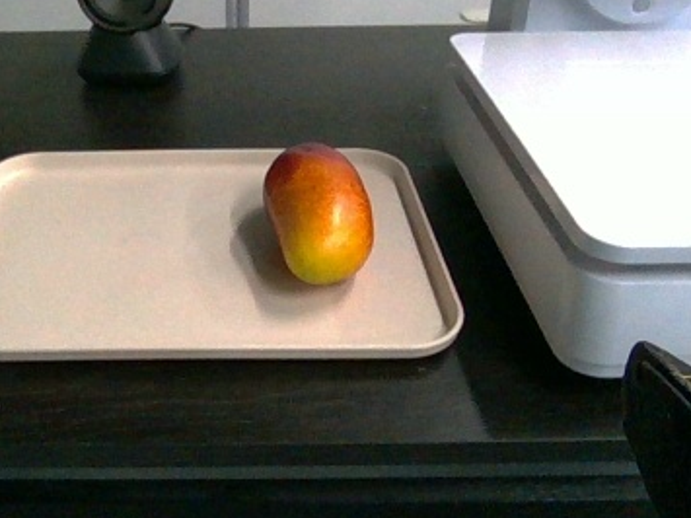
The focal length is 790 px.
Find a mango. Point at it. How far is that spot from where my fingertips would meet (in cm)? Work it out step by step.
Where the fingertips would meet: pixel (303, 377), depth ≈ 10.0 cm
Mango: pixel (320, 213), depth ≈ 44.7 cm
Ahead = object depth − fingertip depth = 44.7 − 10.0 = 34.7 cm
Right of the fingertips ≈ 4.0 cm
Down from the fingertips ≈ -1.5 cm
Straight-line distance = √(ahead² + right² + down²) = √(34.7² + 4.0² + (-1.5)²) = 35.0 cm
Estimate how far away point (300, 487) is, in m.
0.379
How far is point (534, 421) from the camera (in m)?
0.378
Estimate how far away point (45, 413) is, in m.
0.392
